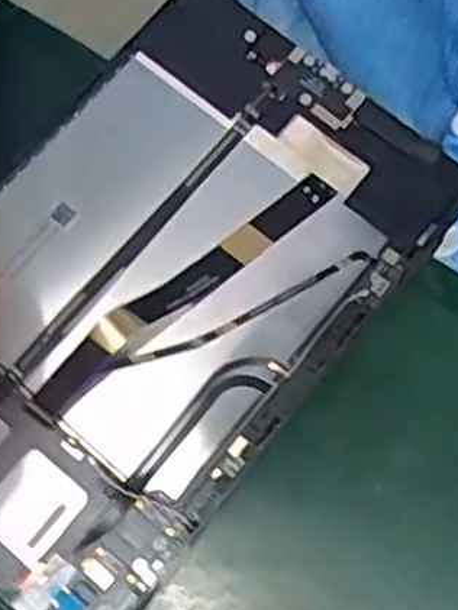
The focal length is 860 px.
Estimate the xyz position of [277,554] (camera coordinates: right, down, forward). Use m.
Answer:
(0.019, 0.096, 0.331)

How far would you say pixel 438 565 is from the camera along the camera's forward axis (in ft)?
1.095

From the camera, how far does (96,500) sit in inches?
12.35

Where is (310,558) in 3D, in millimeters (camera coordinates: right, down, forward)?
(31, 97, 332)

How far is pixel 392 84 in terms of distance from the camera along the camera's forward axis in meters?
0.373

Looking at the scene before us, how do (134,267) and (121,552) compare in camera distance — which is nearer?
(121,552)

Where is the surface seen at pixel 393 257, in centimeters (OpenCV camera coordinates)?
(6.4, -1.9, 33.7)

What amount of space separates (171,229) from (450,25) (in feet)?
0.432

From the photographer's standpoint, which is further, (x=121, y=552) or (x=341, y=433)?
(x=341, y=433)

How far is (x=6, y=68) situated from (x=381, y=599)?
26.1 cm

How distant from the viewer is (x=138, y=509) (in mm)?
311

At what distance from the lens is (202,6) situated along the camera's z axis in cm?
36.2

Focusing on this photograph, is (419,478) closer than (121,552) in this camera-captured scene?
No

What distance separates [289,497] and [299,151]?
138 millimetres

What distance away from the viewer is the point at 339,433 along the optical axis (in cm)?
34.0

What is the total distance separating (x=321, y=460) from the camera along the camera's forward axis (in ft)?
1.109

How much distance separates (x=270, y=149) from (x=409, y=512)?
0.506ft

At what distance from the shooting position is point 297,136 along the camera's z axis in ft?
1.153

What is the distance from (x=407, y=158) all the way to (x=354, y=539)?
15.2 centimetres

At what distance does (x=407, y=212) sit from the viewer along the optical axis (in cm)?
34.3

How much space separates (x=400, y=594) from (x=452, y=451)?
0.193 feet
